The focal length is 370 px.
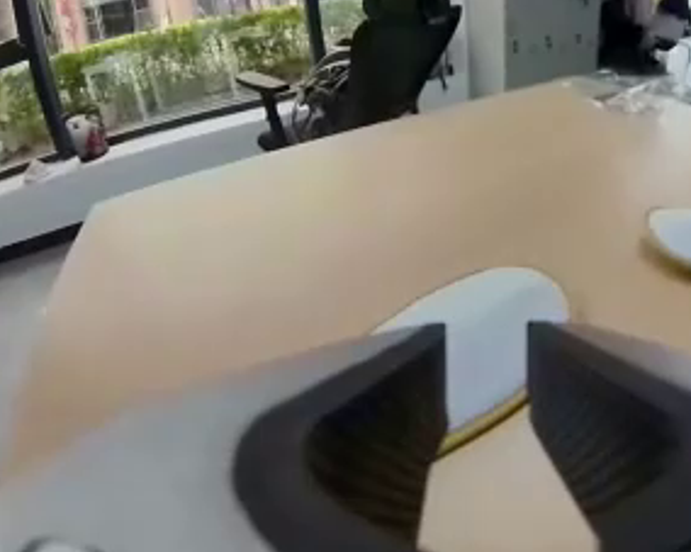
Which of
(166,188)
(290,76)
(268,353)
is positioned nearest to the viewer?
(268,353)

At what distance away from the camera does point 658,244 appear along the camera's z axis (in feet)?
0.770

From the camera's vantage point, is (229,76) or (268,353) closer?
(268,353)

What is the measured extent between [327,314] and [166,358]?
131mm

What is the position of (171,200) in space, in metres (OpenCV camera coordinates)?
(-0.249, -0.092, 0.524)

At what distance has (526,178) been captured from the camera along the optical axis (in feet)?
1.239

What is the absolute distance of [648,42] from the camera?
1.811 m

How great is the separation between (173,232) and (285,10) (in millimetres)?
2156

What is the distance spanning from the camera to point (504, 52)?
63.90 inches

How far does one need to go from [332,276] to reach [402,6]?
89.0cm

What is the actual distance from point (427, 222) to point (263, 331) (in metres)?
0.180

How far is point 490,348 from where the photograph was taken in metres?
0.227

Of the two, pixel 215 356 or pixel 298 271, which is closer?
pixel 215 356

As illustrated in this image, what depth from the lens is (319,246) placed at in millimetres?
373

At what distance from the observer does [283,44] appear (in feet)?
6.825

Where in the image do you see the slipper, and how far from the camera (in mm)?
[478,331], 239 mm

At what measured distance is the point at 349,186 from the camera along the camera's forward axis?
45.4 cm

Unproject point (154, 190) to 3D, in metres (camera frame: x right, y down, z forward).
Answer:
(-0.295, -0.111, 0.559)
